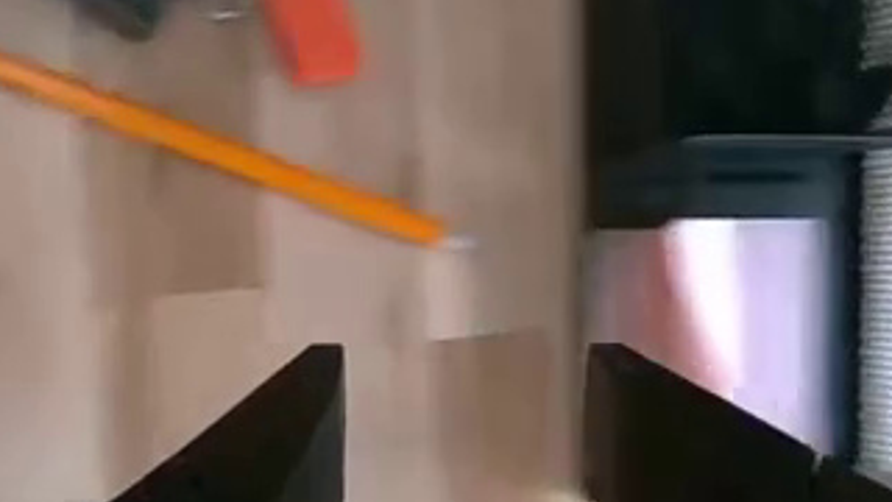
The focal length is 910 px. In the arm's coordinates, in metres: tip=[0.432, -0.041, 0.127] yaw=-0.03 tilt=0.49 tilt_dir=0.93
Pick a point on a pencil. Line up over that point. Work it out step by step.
Pencil: at (87, 101)
Going straight down, the gripper lands at: (286, 313)
Offset right in the image ≈ -0.051 m
Offset up in the image ≈ 0.053 m
Image right, in the arm's axes = (cos(yaw), sin(yaw)) = (cos(-0.03), sin(-0.03)) = (1.000, -0.030)
Image up, in the arm's axes = (-sin(yaw), cos(yaw)) = (0.030, 1.000)
Move = offset right × image right + offset up × image up = -0.051 × (1.000, -0.030) + 0.053 × (0.030, 1.000) = (-0.049, 0.055) m
New position = tip + move = (0.432, -0.041) + (-0.049, 0.055) = (0.383, 0.014) m
Distance to move = √((-0.049)² + 0.055²) = 0.074 m
Already lined up (within 0.02 m)? 0.074 ≥ 0.02, so no
